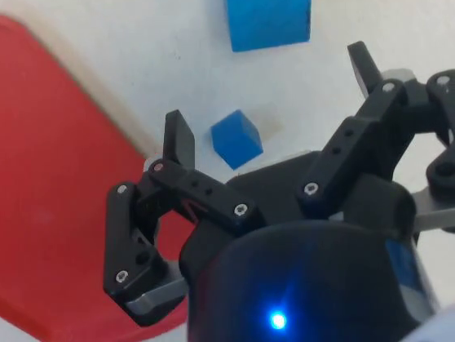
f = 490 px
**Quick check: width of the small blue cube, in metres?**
0.039

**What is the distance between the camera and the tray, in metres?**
0.424

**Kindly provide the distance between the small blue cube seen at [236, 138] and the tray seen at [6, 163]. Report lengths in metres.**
0.199

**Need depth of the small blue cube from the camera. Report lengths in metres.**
0.381

